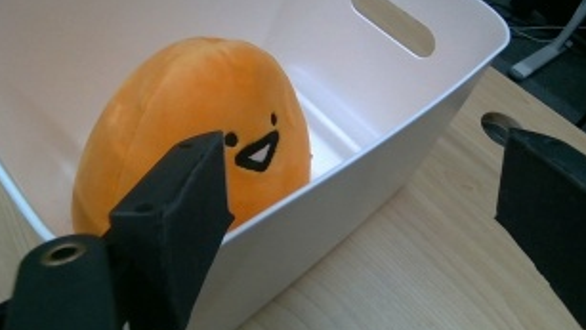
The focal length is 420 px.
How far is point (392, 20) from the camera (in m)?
0.498
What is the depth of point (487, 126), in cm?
41.4
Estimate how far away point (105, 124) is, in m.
0.172
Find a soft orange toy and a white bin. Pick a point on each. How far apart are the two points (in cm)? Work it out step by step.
Soft orange toy: at (210, 84), depth ≈ 16.5 cm
White bin: at (50, 12), depth ≈ 21.5 cm
Gap in the image plane ≈ 10.7 cm
Depth gap = 21.5 - 16.5 = 5.0 cm
Straight-line distance = √(gap in the image plane² + depth gap²) = √(10.7² + 5.0²) = 11.8 cm
